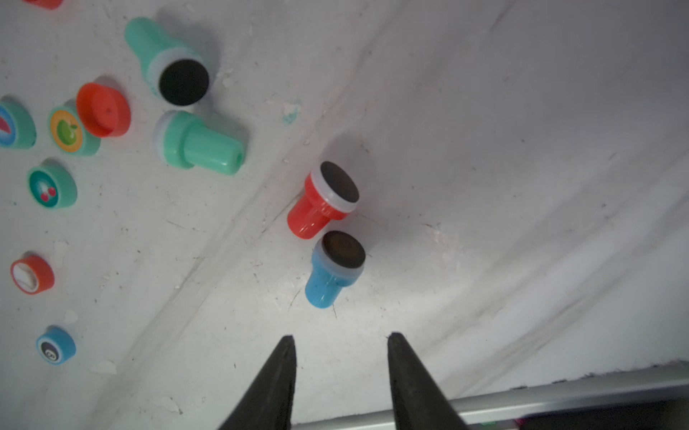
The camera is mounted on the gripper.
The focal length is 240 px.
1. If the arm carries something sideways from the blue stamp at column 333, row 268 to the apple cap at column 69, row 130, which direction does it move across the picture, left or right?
Left
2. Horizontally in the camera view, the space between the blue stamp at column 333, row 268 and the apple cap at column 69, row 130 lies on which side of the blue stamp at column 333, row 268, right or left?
Left
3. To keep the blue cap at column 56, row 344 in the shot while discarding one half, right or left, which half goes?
Right
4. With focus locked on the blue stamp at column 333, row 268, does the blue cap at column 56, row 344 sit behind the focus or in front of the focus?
Behind the focus
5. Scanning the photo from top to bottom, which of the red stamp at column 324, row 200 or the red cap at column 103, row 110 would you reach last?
The red stamp
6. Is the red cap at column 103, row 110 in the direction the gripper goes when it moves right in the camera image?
No
